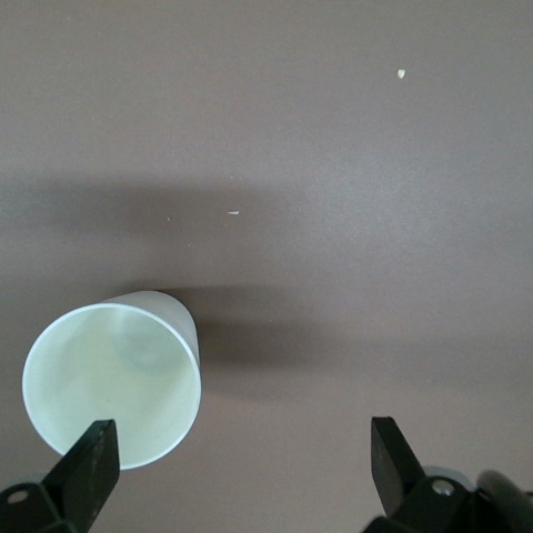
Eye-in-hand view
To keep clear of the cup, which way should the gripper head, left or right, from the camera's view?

Right.

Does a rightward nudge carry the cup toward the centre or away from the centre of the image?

Toward the centre.

